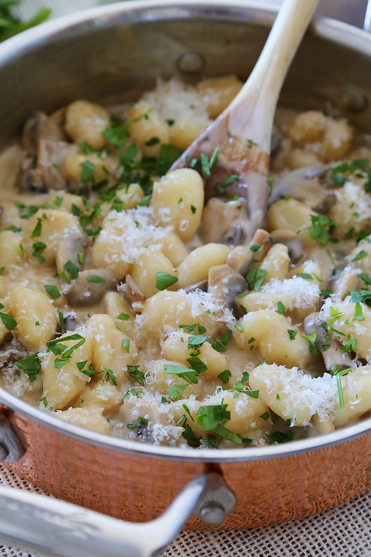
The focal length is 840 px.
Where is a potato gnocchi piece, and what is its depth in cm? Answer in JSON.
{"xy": [293, 391], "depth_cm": 29.3}
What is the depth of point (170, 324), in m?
0.322
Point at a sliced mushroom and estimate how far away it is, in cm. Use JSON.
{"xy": [305, 189], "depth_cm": 38.6}
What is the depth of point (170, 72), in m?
0.425
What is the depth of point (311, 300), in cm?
33.3
